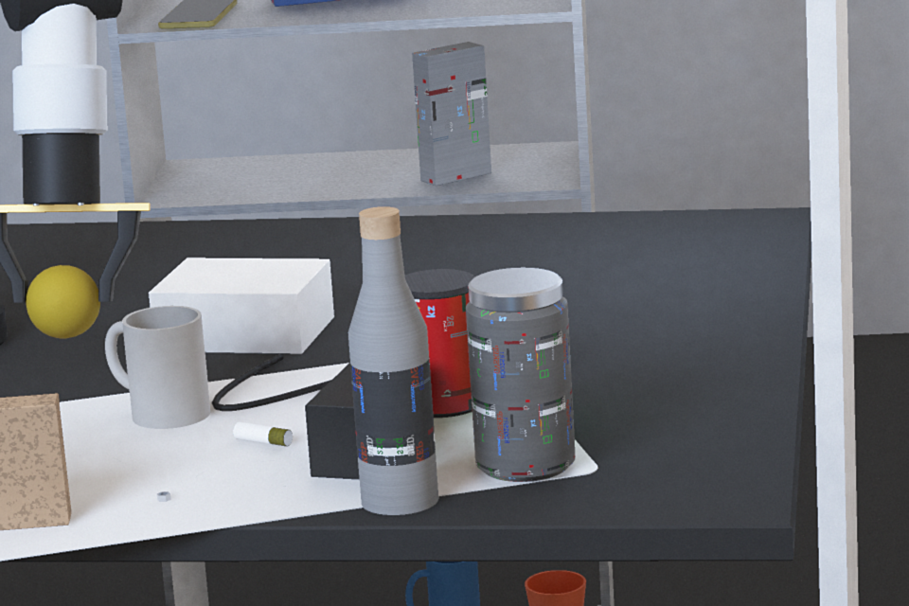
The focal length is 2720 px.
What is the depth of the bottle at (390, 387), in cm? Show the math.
Physical size ~ 23.6 cm
Endpoints: (378, 207), (400, 514)
Size in the image = sqrt((400 - 378)**2 + (514 - 207)**2) = 308 px
Depth = focal length * physical size / size in the image = 2720 * 23.6 / 308 = 208.4 cm
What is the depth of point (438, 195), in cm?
353.2
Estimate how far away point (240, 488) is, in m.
2.143
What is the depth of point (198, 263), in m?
2.551
